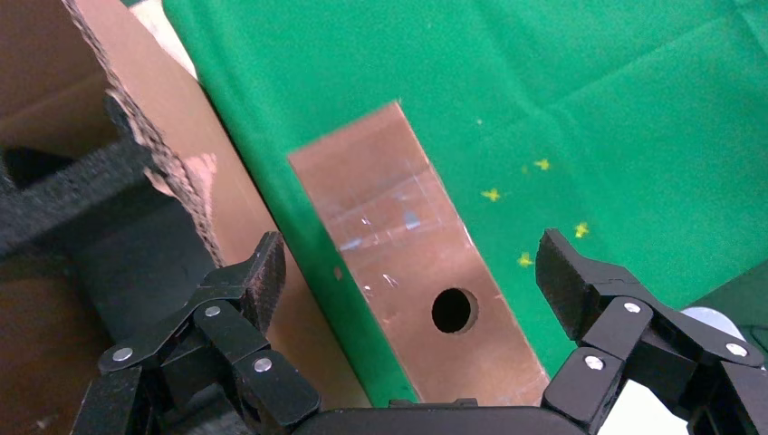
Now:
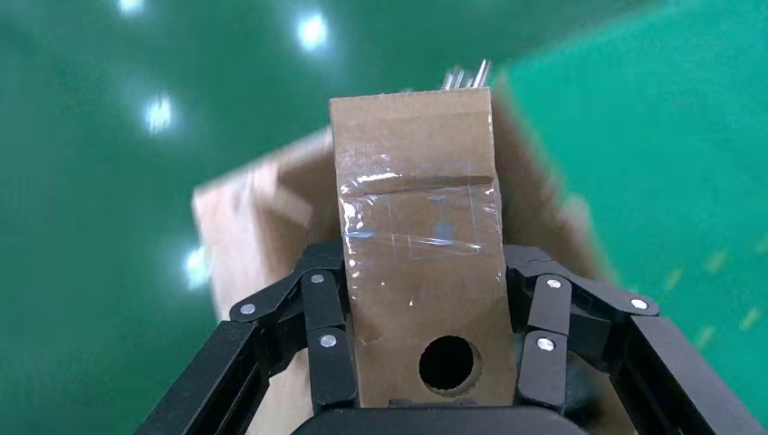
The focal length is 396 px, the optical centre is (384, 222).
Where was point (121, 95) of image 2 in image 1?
out of view
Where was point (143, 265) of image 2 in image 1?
out of view
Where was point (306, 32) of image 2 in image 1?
out of view
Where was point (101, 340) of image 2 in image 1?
out of view
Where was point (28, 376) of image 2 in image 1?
out of view
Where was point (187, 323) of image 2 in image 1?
out of view
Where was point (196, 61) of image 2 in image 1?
out of view
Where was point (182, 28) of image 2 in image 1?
out of view
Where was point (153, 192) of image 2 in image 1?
out of view
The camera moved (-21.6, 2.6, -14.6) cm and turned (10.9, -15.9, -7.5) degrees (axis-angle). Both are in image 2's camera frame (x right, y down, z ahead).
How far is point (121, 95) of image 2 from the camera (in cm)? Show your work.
In image 1: out of view, so can't triangulate
Depth by eye ≈ 67.7 cm
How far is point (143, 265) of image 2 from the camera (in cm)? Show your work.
In image 1: out of view, so can't triangulate
Depth by eye ≈ 63.6 cm
